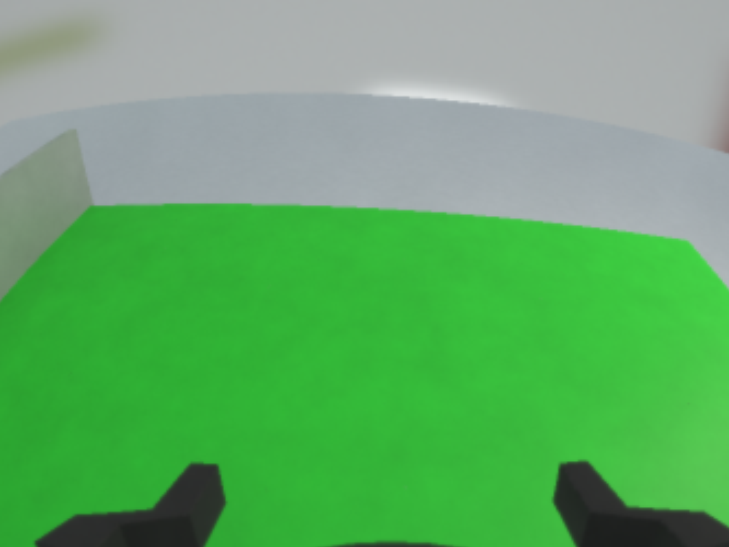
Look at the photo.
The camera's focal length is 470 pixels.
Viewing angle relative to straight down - 55°
